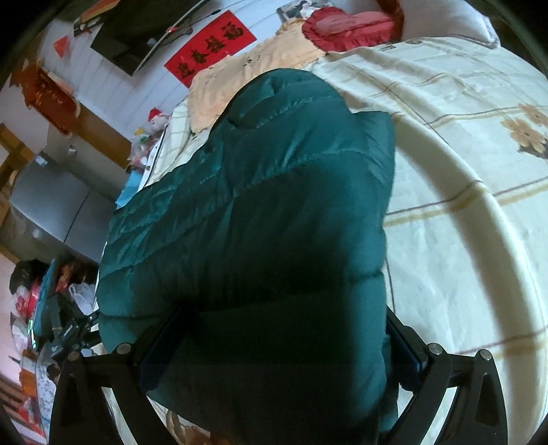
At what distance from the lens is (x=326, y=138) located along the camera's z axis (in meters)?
0.081

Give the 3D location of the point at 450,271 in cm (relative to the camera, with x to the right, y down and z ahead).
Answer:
(10.1, 1.7, 9.0)

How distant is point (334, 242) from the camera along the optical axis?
0.216 feet

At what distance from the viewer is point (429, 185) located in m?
0.119

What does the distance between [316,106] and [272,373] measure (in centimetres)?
12.5

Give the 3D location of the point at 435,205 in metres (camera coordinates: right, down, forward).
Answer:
(0.107, -0.025, 0.111)

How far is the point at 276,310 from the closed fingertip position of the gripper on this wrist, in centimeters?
5.5

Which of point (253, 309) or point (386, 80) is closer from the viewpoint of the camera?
point (253, 309)

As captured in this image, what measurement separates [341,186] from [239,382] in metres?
0.090

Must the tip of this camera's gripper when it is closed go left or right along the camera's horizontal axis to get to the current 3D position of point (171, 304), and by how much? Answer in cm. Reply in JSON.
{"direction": "left", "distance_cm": 6.2}

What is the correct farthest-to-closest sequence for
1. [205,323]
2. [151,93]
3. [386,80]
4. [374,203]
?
[151,93]
[386,80]
[205,323]
[374,203]

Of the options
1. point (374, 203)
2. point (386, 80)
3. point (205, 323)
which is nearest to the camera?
point (374, 203)

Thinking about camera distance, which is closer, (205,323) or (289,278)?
(289,278)

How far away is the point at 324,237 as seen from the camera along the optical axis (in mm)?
67

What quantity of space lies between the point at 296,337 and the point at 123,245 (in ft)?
0.601

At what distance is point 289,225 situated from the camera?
0.076 metres

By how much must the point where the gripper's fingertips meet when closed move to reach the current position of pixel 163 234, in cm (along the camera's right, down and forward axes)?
(-7.9, -4.2, 0.3)

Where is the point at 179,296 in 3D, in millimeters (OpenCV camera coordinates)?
(-52, 29, 104)

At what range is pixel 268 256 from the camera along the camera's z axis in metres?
0.077

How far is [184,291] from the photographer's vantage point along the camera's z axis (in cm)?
10.2

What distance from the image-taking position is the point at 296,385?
6.5 cm

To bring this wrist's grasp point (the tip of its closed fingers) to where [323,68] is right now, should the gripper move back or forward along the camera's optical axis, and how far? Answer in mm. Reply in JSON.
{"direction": "forward", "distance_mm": 187}

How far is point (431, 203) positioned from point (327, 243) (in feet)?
0.344

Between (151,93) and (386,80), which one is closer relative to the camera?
(386,80)

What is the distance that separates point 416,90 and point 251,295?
0.273m

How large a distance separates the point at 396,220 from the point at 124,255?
224 mm

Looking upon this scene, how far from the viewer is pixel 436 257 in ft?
0.326
